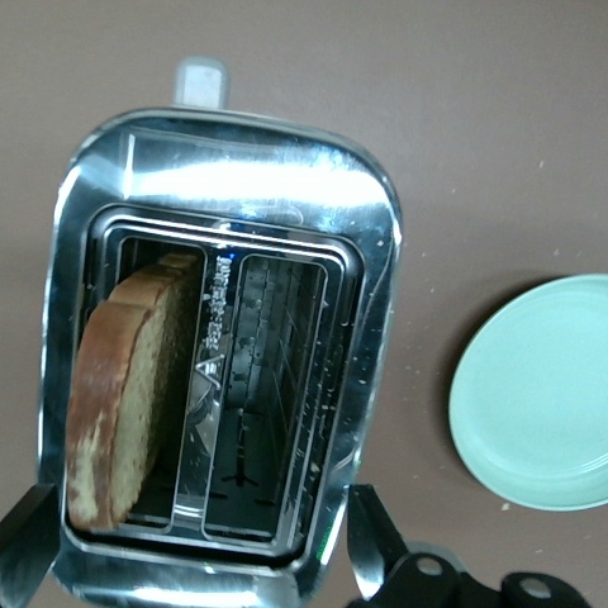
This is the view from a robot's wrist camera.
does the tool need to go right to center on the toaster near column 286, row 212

Yes

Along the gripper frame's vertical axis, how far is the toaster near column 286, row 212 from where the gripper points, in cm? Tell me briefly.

You'd move 9.8 centimeters up.

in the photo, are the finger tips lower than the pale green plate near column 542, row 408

Yes.

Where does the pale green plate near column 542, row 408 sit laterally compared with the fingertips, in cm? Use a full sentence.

The lateral move that lines the hand up with the pale green plate near column 542, row 408 is 26.6 centimeters to the right.

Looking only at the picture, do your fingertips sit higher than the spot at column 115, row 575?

Yes.

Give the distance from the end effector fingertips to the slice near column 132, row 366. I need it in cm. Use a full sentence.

The distance separating the slice near column 132, row 366 from the fingertips is 5.3 centimeters.

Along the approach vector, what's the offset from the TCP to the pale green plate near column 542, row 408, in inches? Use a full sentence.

Projected onto the approach axis, the distance from the fingertips to the pale green plate near column 542, row 408 comes to 9.5 inches.

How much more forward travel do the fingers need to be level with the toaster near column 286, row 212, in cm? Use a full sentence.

The remaining forward travel before the fingers are even with the toaster near column 286, row 212 is 4.6 centimeters.

